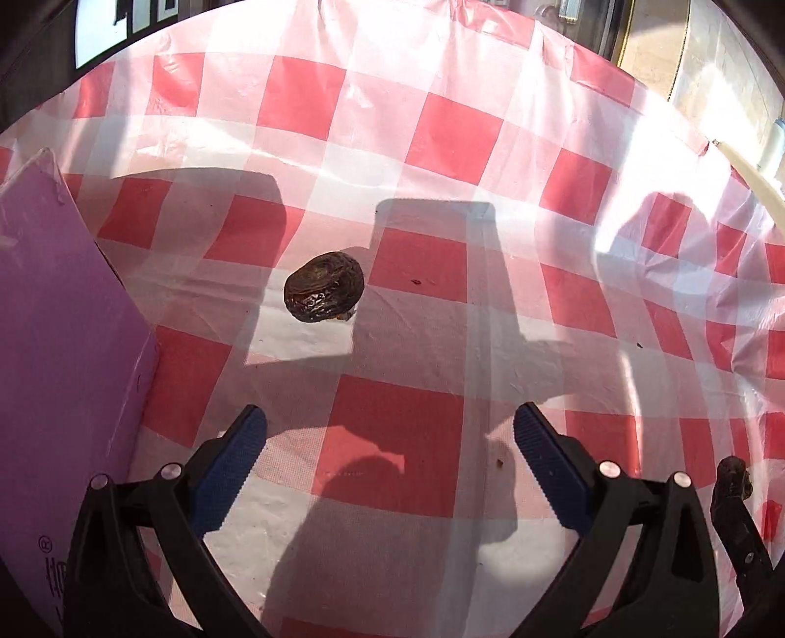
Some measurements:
Does the dark wrinkled fruit at (324,293) measure wider than 1.7 centimetres across? Answer: Yes
the depth at the red-and-white checked cloth at (442,123)? I need it in cm. Answer: About 16.5 centimetres
